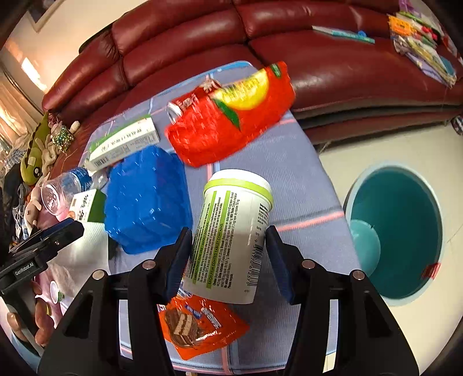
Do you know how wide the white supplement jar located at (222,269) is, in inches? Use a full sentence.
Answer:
To grasp the white supplement jar located at (222,269), the gripper must open about 1.7 in.
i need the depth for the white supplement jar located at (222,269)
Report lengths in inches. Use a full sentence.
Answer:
The z-distance from the camera to the white supplement jar located at (222,269) is 3.6 in.
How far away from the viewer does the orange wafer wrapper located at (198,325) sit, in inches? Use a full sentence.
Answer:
Relative to the camera, the orange wafer wrapper located at (198,325) sits at a depth of 5.3 in.
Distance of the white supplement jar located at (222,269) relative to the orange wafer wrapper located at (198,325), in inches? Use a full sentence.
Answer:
The vector from the orange wafer wrapper located at (198,325) to the white supplement jar located at (222,269) has a length of 4.0 in.
